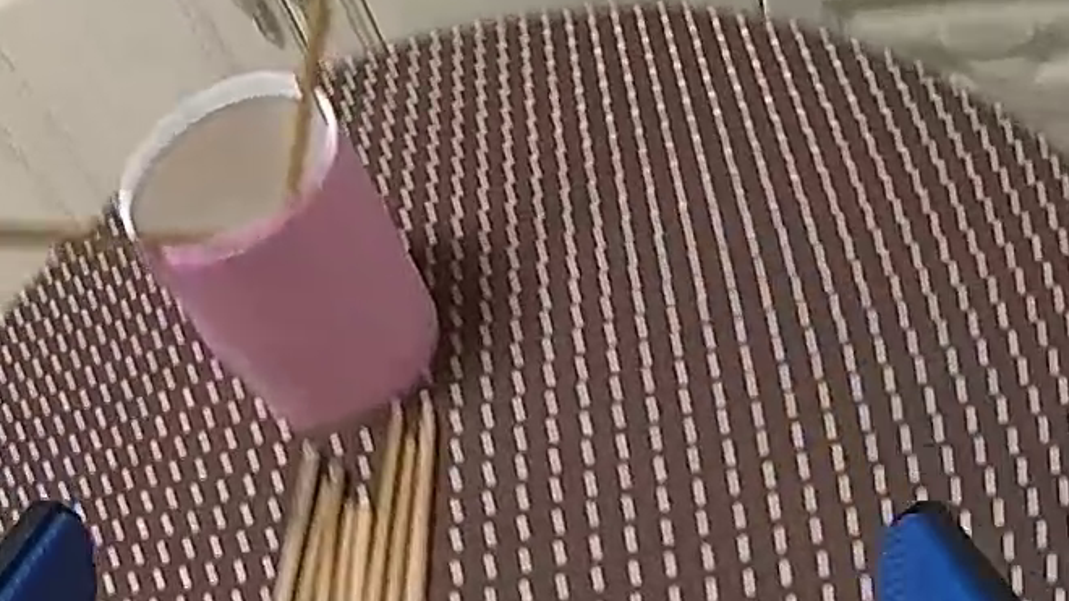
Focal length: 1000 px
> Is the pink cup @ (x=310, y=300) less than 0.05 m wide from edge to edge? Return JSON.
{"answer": false}
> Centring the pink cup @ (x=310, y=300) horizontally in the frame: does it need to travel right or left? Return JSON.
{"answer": "right"}
